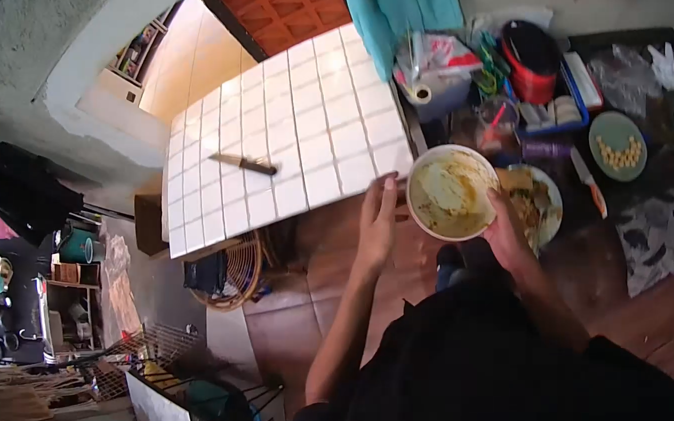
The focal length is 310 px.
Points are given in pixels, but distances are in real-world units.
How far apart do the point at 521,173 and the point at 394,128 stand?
34.7 centimetres

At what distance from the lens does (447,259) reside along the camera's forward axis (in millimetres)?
1429

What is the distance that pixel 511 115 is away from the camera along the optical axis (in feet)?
2.009

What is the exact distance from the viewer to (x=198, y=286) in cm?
140.3

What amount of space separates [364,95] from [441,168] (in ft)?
1.028

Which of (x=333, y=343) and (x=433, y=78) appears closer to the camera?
(x=333, y=343)

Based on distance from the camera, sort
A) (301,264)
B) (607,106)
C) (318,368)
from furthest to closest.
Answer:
(301,264)
(607,106)
(318,368)

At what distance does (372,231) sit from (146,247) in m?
1.175

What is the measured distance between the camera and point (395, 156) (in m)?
0.635

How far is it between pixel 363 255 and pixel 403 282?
3.518ft

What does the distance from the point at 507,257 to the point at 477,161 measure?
0.159 m

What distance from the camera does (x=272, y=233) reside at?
1.633 m

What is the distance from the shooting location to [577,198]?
862 mm

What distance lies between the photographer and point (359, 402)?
4.060ft

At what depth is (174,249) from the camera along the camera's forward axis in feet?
2.747

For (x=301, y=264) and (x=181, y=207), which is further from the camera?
(x=301, y=264)

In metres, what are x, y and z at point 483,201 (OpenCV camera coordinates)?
(0.238, -0.014, 0.463)

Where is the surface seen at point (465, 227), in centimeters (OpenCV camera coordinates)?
(20.3, 2.8, 46.1)

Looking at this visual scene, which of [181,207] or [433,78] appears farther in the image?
[181,207]

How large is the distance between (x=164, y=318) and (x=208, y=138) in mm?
1920

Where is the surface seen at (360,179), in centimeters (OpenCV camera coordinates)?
(5.0, -6.5, 65.6)

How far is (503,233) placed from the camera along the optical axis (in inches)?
15.66

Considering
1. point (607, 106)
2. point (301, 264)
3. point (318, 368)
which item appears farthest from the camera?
point (301, 264)
